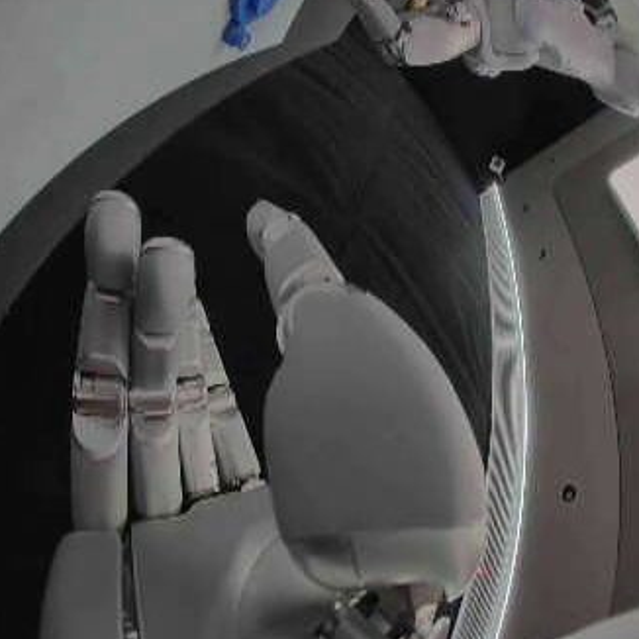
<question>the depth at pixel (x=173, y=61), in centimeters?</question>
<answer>About 15.0 centimeters.</answer>
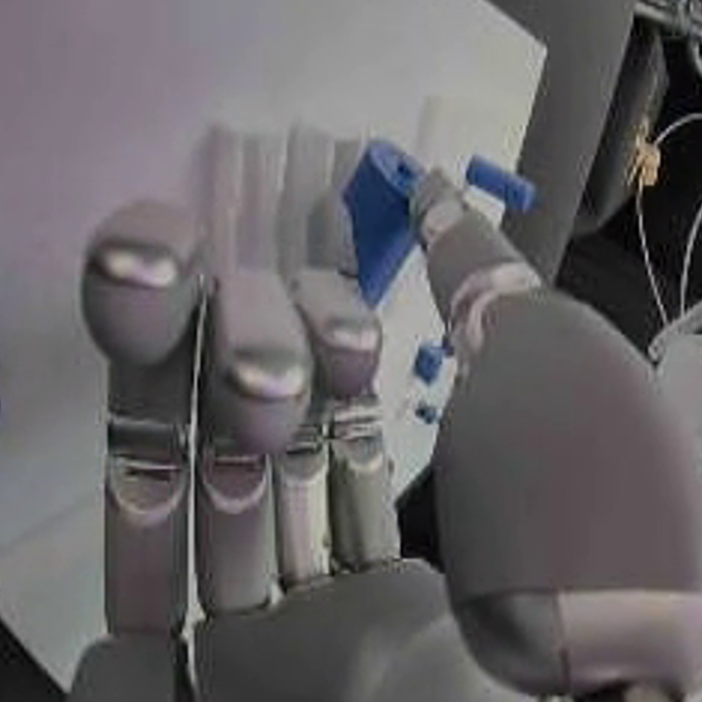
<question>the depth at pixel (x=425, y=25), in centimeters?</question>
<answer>About 16.5 centimeters.</answer>
